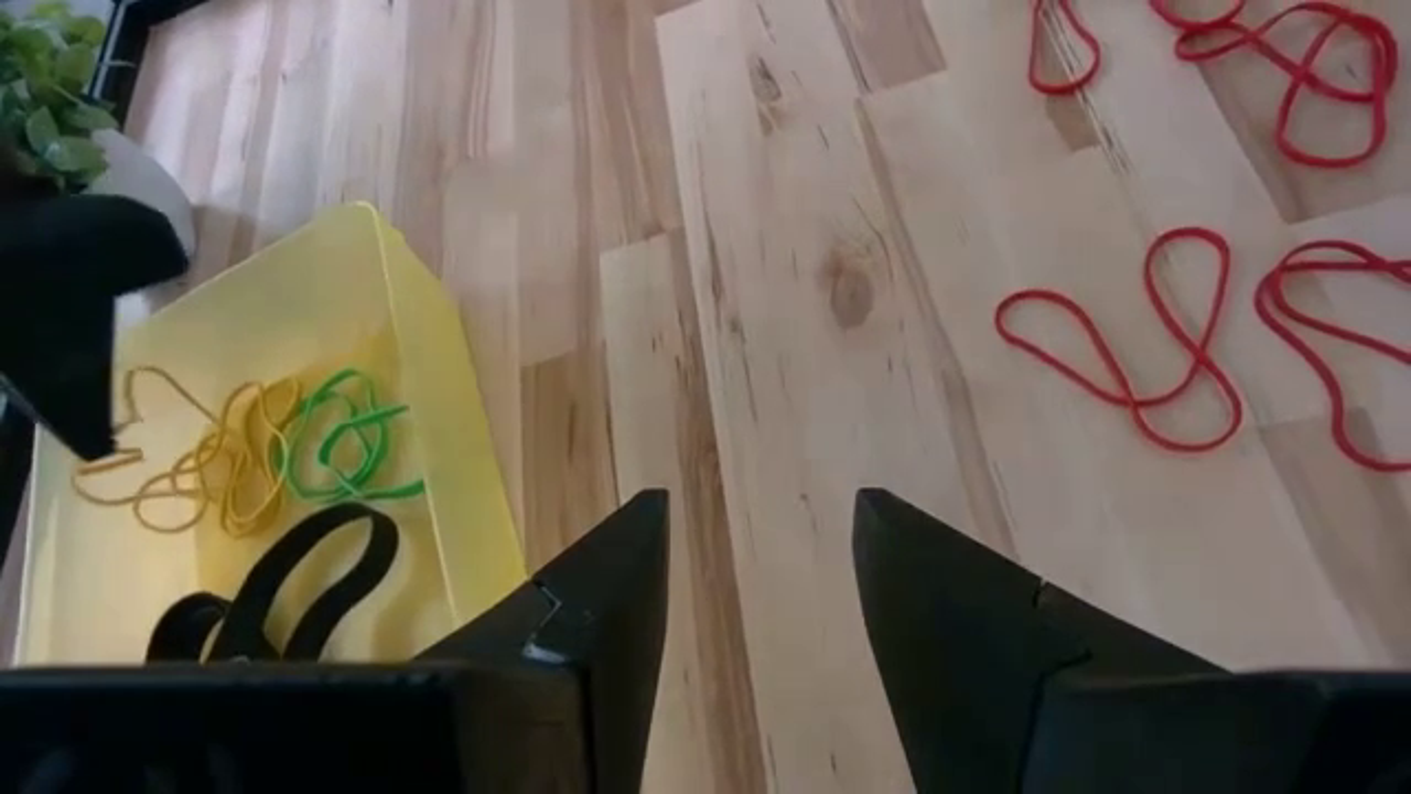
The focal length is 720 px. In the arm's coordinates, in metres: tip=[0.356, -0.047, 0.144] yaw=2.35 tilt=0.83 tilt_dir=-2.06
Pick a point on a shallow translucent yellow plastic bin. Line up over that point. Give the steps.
Shallow translucent yellow plastic bin: pixel (331, 305)
Spot straight below the gripper: (882, 639)
Offset right in the image ~ -0.245 m
Offset up in the image ~ 0.160 m
Image right, in the arm's axes = (cos(yaw), sin(yaw)) = (cos(2.35), sin(2.35)) = (-0.703, 0.711)
Image up, in the arm's axes = (-sin(yaw), cos(yaw)) = (-0.711, -0.703)
Move = offset right * image right + offset up * image up = -0.245 * (-0.703, 0.711) + 0.160 * (-0.711, -0.703) = (0.058, -0.287) m
Goal = tip + move = (0.356, -0.047) + (0.058, -0.287) = (0.414, -0.334) m
Length of the move = sqrt(0.058**2 + (-0.287)**2) = 0.293 m
Lined up to begin with (within 0.02 m)? 0.293 >= 0.02, so no
